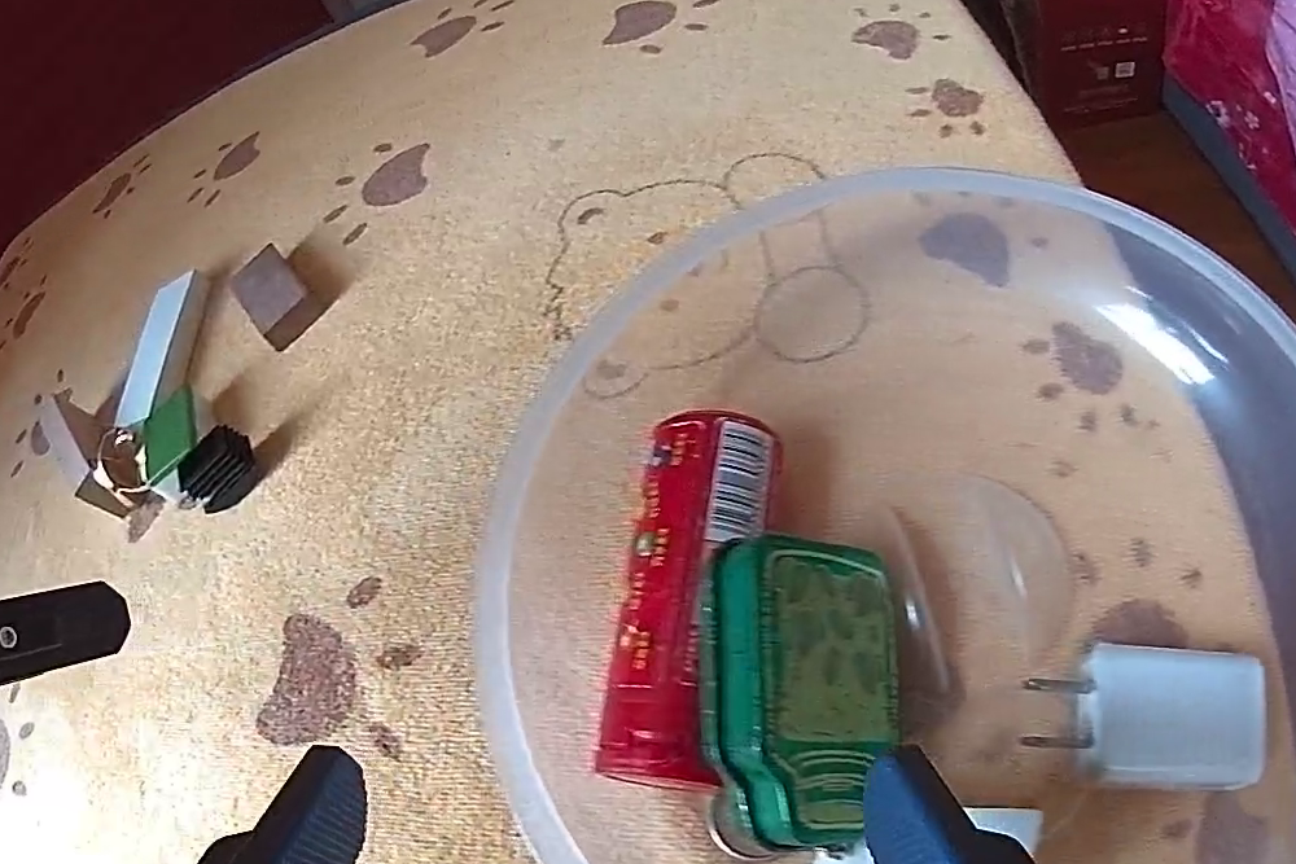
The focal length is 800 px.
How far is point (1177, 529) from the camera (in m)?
0.17
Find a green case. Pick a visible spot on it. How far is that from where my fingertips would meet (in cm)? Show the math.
Where the fingertips would meet: pixel (625, 762), depth ≈ 12.9 cm
Green case: pixel (797, 621), depth ≈ 15.8 cm
Forward = object depth - fingertip depth = 15.8 - 12.9 = 2.9 cm
Right of the fingertips ≈ 3.5 cm
Down from the fingertips ≈ -2.1 cm
Straight-line distance = sqrt(forward^2 + right^2 + down^2) = sqrt(2.9^2 + 3.5^2 + (-2.1)^2) = 5.0 cm
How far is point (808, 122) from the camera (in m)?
0.27
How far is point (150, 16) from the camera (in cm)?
83.2
